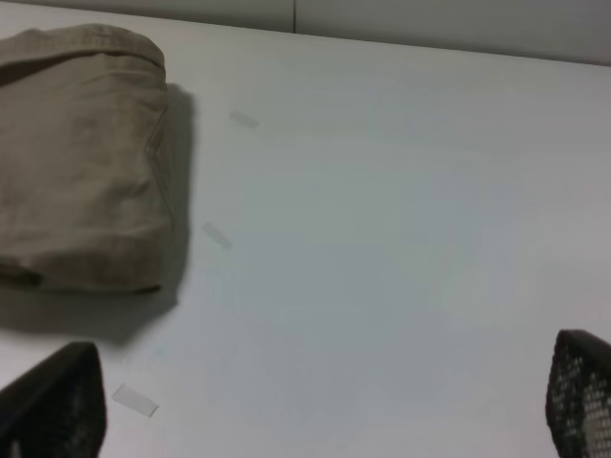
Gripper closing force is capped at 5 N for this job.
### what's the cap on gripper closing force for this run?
The gripper closing force is capped at 5 N.

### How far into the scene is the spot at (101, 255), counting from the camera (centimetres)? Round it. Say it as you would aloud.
Thirty-eight centimetres.

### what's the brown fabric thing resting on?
a white tabletop

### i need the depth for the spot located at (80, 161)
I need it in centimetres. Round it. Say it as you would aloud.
Forty-two centimetres.

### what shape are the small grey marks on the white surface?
thin rectangles

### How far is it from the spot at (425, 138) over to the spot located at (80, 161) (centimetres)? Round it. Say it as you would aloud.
Thirty-one centimetres.

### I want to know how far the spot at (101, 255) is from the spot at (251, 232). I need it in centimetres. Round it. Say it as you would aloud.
Thirteen centimetres.

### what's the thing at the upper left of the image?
a brown folded-looking fabric item

